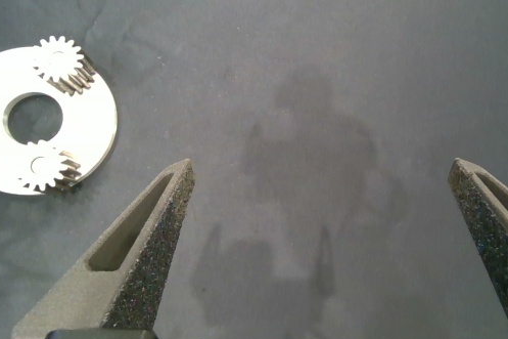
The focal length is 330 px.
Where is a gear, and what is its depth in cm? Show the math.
Position in the image: (62, 62)
Opposite edges: (47, 81), (80, 48)
Apparent size = √((80 - 47)² + (81 - 48)²) = 47 px
Actual size ≈ 4.1 cm
Distance = focal length · actual size / apparent size = 330 · 4.1 / 47 = 28.8 cm
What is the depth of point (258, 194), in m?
0.324
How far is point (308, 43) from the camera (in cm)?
35.4
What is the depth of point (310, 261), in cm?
32.2
